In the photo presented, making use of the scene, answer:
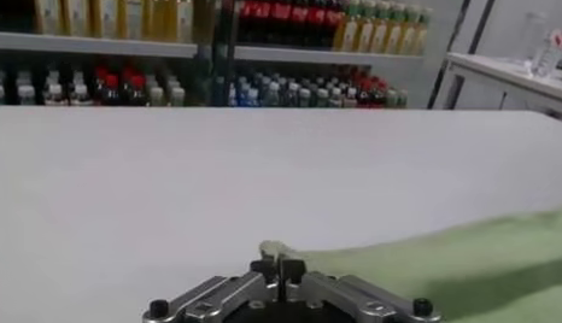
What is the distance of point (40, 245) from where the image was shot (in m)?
0.265

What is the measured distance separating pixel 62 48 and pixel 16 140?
78.1 centimetres

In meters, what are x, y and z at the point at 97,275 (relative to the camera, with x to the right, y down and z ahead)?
(-0.122, 0.076, 0.254)

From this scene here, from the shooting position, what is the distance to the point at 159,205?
1.098ft

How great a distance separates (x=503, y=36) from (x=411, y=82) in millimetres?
1435

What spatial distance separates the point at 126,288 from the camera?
24.9 cm

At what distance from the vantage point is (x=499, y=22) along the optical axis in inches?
106.90

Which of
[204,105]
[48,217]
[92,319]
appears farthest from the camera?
[204,105]

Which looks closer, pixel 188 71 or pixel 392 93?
pixel 188 71

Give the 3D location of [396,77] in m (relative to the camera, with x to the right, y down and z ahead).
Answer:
(0.519, -0.380, 1.856)

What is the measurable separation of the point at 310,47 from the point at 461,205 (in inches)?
42.83

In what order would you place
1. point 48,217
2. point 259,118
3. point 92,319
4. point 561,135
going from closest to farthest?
point 92,319 < point 48,217 < point 259,118 < point 561,135

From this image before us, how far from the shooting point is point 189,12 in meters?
1.176

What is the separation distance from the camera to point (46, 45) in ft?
3.294

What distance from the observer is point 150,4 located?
44.30 inches

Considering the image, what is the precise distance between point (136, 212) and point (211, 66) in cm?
92.2

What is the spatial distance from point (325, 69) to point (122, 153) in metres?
1.475

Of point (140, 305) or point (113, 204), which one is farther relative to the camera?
point (113, 204)

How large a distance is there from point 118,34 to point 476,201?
40.43 inches

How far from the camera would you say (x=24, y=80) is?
1.096 meters

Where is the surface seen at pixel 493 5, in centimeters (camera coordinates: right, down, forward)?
(133.1, -97.9, 259.9)

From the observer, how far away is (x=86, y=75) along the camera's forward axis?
122.5 centimetres

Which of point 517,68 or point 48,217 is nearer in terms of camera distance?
point 48,217
